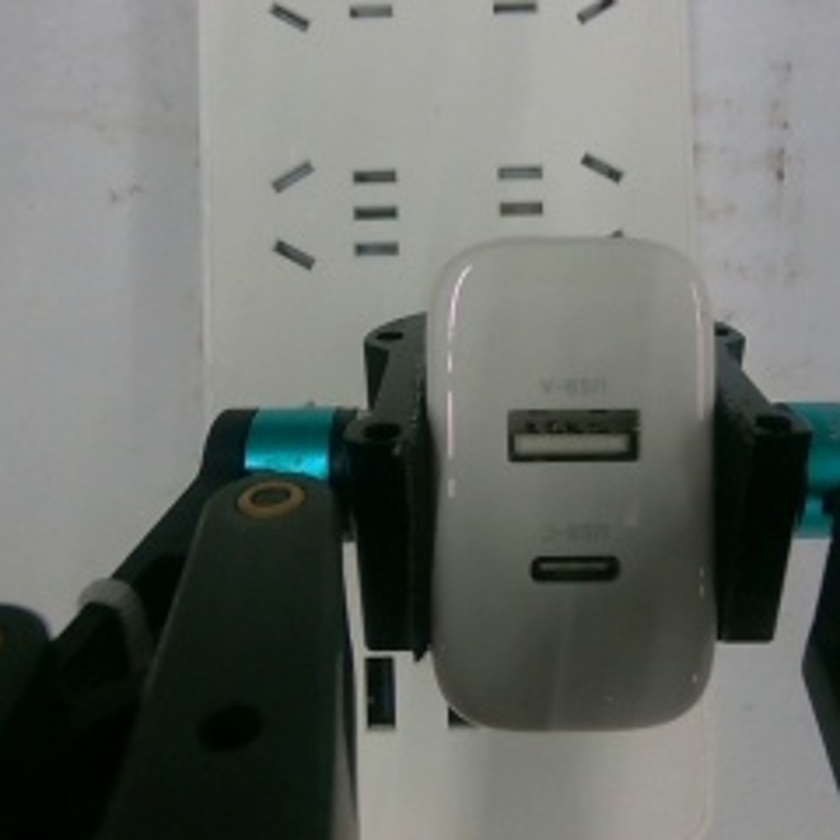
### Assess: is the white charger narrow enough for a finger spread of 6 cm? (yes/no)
Yes.

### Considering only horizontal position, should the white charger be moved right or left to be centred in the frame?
Left.

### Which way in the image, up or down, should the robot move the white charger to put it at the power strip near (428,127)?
Up.

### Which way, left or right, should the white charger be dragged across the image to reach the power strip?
Left.

